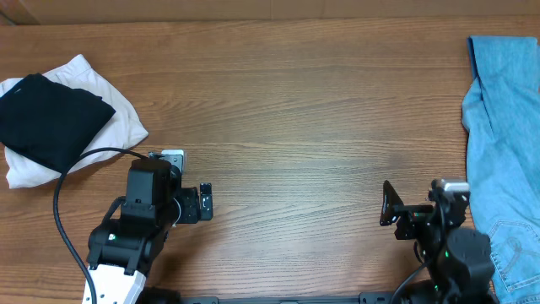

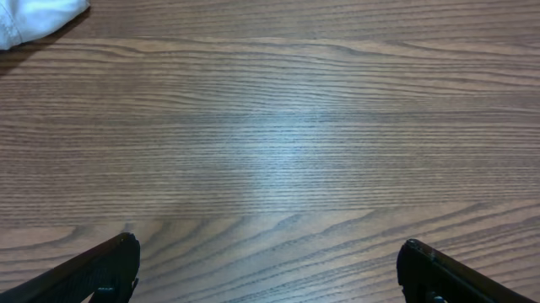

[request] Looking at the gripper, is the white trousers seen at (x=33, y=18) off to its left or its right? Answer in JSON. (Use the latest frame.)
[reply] {"result": "left"}
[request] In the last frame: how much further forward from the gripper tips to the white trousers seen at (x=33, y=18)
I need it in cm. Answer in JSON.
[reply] {"result_cm": 16.2}
